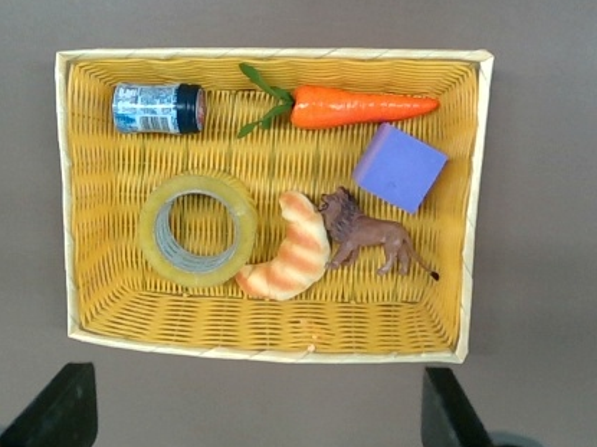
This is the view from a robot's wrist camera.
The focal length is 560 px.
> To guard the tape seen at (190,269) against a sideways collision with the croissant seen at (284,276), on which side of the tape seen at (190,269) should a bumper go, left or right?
Right.
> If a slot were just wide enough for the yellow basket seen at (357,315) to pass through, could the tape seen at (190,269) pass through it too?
Yes.
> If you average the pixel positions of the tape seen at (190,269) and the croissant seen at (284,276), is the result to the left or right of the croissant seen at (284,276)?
Left.
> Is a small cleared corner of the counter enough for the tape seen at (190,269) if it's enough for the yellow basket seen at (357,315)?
Yes.
